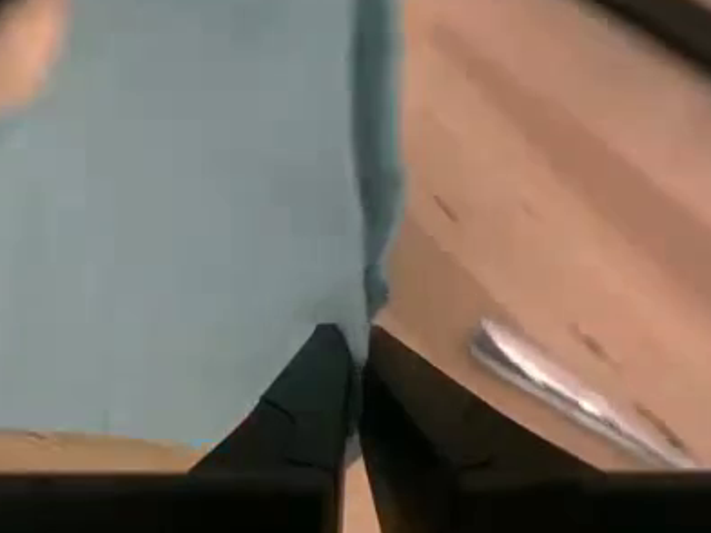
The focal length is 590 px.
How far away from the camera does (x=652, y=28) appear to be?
0.301 meters

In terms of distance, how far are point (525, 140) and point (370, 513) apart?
197 millimetres

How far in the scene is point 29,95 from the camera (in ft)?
1.389

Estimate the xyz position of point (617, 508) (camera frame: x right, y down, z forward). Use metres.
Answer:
(0.015, 0.014, 0.037)

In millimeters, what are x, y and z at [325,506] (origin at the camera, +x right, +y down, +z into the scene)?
(-2, 14, 36)

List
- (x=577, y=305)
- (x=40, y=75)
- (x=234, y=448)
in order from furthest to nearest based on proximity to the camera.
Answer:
(x=40, y=75) > (x=577, y=305) > (x=234, y=448)

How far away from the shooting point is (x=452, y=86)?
1.073 ft

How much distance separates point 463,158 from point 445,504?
0.876 ft

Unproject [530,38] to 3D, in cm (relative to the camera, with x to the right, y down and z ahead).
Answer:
(9.3, -12.2, 32.2)

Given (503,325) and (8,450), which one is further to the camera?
(8,450)

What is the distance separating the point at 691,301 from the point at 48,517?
28.4 centimetres

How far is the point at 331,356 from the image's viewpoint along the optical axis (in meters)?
0.090

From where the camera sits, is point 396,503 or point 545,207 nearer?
point 396,503

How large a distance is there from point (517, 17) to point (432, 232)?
5.19 inches

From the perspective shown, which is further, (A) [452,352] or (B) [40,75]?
(B) [40,75]

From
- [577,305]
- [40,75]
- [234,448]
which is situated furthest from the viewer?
[40,75]

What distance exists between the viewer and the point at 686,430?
0.254 m

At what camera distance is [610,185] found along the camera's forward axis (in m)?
0.290

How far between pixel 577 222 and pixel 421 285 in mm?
79

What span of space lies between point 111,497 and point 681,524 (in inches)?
1.33

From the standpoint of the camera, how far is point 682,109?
0.291 m

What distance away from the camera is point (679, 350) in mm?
263

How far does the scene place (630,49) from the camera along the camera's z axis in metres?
0.306
